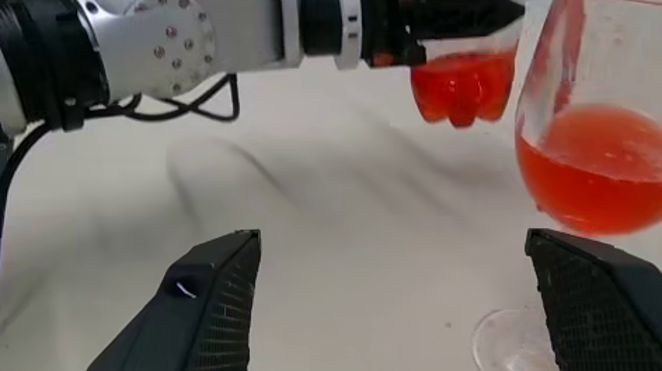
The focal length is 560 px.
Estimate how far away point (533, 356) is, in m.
0.250
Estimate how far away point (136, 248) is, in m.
0.321
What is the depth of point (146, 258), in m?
0.315
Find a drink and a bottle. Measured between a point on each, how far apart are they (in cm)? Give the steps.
Drink: pixel (602, 171), depth ≈ 17.9 cm
Bottle: pixel (464, 80), depth ≈ 33.6 cm
Offset in the image plane ≈ 6.2 cm
Depth offset = 33.6 - 17.9 = 15.7 cm
Distance = √(offset in the image plane² + depth offset²) = √(6.2² + 15.7²) = 16.9 cm
